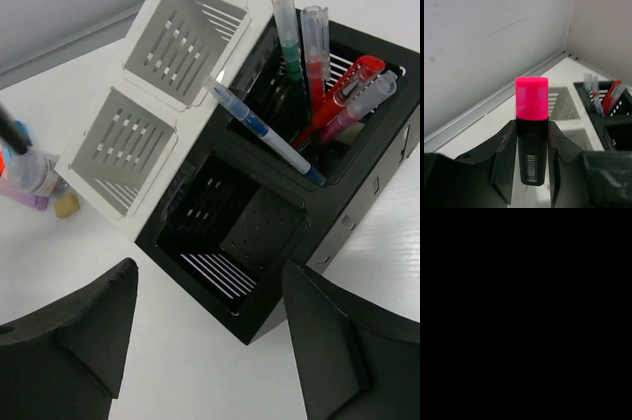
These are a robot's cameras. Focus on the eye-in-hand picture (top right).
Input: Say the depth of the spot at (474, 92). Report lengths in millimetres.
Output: roughly 434 mm
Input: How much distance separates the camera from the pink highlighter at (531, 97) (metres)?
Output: roughly 0.13 m
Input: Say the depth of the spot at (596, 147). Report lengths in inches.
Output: roughly 9 in
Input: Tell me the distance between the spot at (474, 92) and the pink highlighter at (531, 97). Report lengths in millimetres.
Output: roughly 336 mm
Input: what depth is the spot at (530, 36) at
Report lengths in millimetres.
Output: roughly 495 mm
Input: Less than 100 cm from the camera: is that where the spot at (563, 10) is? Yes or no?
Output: yes
